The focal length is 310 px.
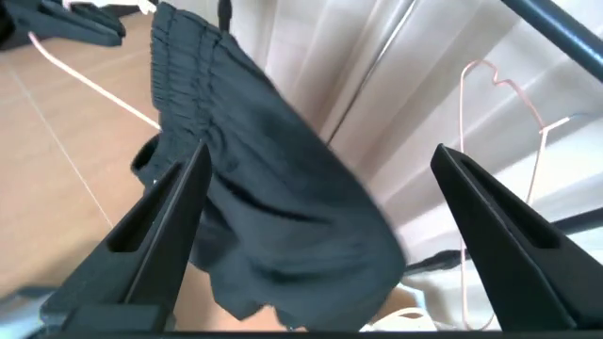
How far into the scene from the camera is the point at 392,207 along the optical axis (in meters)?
1.16

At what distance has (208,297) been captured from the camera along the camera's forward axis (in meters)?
1.17

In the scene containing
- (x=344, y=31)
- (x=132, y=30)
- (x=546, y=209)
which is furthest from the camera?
(x=132, y=30)

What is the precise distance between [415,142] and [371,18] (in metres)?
0.36

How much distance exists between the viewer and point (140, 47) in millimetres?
1624

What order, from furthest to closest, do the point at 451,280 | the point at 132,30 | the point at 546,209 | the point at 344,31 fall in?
the point at 132,30 > the point at 451,280 > the point at 344,31 > the point at 546,209

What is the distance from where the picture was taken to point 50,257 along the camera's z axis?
108.5 cm

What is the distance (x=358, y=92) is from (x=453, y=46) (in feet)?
0.90

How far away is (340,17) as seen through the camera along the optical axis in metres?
0.84

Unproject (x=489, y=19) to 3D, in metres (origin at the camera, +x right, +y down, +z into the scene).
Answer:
(0.365, -0.290, 0.569)

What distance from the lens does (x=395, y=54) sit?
733 mm

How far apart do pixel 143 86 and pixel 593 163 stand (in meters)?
1.71

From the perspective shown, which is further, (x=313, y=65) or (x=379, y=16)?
(x=313, y=65)

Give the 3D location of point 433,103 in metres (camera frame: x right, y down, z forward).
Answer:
(0.335, -0.169, 0.746)

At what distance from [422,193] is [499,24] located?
1.779 ft

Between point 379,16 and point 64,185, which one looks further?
point 64,185

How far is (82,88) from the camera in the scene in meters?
1.42

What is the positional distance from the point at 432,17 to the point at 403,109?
11.21 inches

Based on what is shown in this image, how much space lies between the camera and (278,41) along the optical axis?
1076 mm

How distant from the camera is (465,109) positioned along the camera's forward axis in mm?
708

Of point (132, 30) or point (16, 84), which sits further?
point (132, 30)

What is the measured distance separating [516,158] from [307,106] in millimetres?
733

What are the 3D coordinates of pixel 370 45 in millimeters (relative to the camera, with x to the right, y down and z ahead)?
(185, -322, 772)
